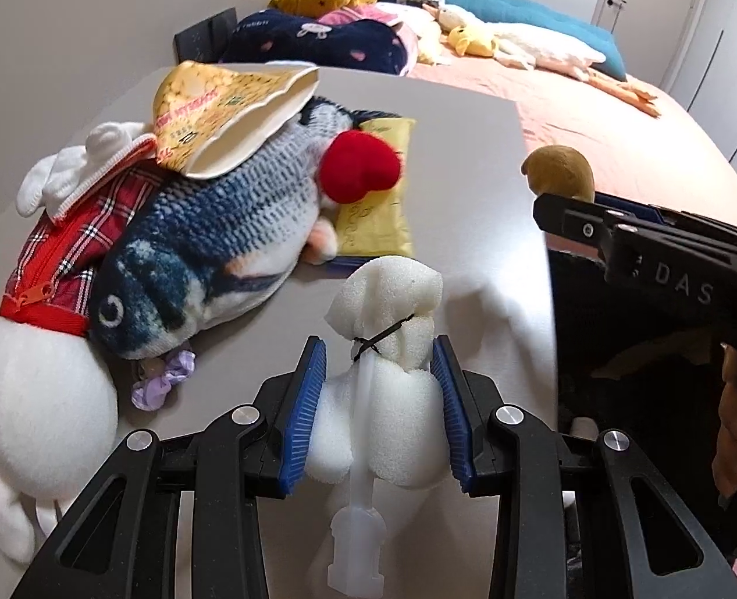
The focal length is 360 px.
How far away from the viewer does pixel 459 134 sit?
289mm

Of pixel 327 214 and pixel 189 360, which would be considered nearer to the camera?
pixel 189 360

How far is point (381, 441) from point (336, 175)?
152mm

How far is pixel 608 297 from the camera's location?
31.6 cm

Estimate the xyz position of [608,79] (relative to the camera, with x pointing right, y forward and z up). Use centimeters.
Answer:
(111.5, 114.6, 99.1)

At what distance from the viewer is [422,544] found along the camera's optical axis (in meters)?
0.128

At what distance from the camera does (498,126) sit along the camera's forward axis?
0.304 m

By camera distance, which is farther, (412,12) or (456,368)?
(412,12)

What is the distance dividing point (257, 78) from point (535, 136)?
34.96 inches

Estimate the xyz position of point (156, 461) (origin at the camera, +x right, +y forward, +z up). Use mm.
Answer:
(-48, 65, -38)

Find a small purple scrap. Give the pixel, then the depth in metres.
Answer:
(165, 376), 0.145 metres

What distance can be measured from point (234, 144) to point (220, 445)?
13.6cm

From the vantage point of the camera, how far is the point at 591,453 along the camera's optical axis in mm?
68

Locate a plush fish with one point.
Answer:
[216,245]

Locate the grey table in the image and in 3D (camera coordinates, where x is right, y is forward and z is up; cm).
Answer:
(470,142), at (8.9, 28.3, 13.6)

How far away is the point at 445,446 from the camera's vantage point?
0.094m

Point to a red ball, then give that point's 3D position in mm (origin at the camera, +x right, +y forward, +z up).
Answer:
(357, 167), at (-7, 195, 75)

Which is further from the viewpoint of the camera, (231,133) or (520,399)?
(520,399)

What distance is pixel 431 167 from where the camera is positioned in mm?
258

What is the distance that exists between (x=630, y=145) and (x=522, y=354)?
1.174m

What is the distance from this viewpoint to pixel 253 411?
0.082 meters
